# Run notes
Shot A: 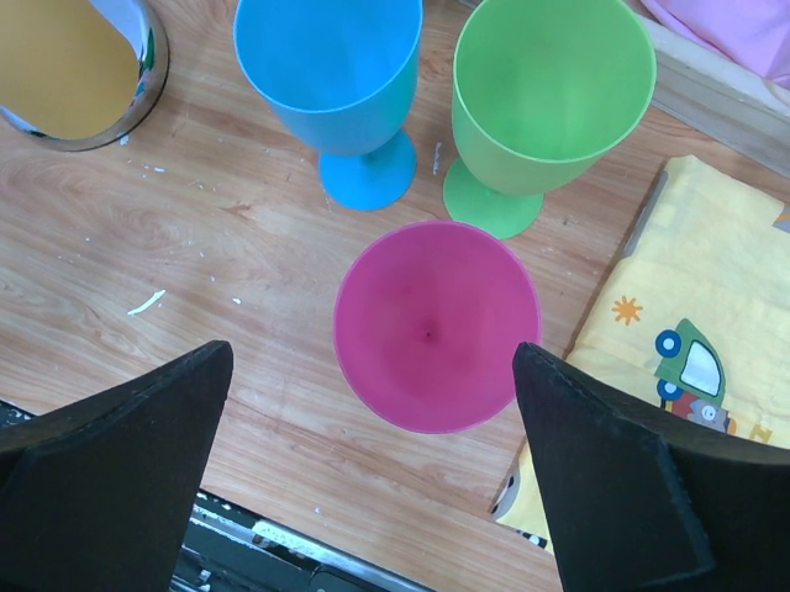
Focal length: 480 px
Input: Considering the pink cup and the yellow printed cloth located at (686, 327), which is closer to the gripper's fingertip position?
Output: pink cup
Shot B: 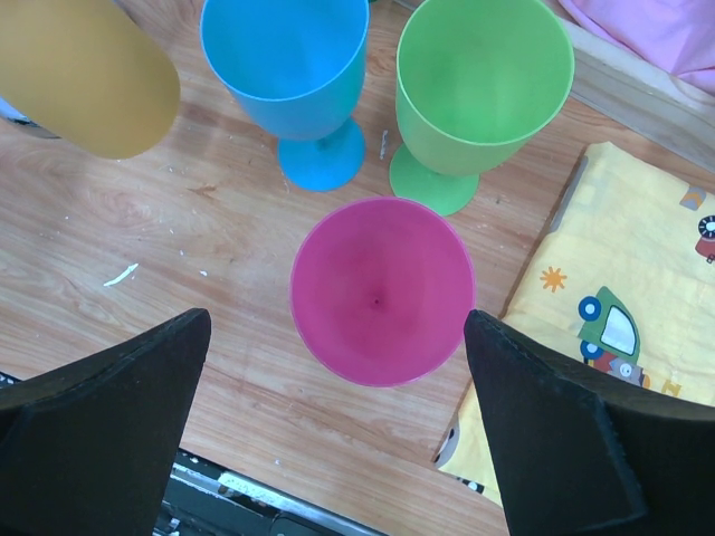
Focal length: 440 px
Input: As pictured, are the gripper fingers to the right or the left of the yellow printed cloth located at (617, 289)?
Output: left
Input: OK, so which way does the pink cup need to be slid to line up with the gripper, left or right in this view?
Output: left
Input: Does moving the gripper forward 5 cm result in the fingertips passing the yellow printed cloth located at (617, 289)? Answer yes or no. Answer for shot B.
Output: no
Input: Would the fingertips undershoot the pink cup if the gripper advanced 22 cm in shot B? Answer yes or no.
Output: no
